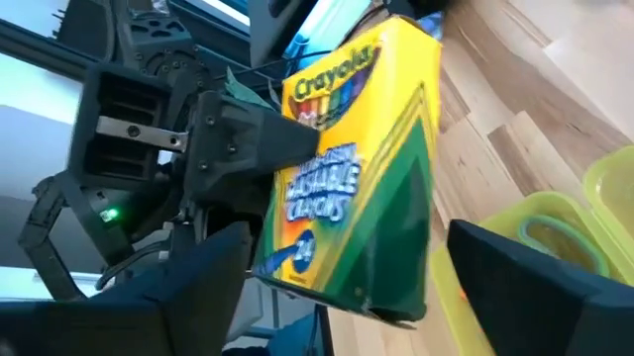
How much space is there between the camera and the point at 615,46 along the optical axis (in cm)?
27.6

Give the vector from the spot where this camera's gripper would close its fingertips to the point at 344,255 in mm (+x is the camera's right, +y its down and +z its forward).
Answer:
(-4, 6, -7)

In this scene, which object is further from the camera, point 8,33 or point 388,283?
point 8,33

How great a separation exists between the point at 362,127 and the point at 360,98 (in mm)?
11

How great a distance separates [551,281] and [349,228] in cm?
5.4

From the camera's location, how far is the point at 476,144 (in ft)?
1.174

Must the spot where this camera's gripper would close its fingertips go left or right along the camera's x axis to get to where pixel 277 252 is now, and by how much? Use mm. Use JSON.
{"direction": "left", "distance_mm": 29}

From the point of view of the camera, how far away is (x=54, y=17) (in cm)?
250.4

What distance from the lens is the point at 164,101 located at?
5.78 inches

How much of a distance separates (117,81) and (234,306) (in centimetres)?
10.5

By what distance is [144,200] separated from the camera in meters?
0.191

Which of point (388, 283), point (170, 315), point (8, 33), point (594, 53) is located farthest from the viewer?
point (8, 33)

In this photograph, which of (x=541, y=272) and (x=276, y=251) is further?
(x=276, y=251)

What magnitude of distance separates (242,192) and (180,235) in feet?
0.191

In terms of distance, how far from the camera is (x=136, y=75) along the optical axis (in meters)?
0.135

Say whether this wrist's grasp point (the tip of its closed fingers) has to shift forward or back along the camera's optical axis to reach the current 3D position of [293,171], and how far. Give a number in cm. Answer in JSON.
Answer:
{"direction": "forward", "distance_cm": 2.4}

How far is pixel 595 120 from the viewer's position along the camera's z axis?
0.893 feet

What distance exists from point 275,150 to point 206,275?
0.069 meters

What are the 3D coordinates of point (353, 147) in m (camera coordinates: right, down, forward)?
(0.010, -0.011, 0.109)

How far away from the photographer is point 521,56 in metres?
0.340

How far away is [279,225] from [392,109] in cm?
6.4

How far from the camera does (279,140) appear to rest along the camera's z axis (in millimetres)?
133

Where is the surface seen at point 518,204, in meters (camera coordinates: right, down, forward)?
(0.178, 0.023, 0.290)

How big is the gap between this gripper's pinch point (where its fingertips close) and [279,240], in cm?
3.5

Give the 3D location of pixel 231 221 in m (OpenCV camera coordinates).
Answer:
(-0.050, 0.022, 0.173)

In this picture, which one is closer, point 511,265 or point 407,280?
point 511,265

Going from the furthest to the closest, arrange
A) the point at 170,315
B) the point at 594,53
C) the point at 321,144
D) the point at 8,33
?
the point at 8,33, the point at 594,53, the point at 321,144, the point at 170,315
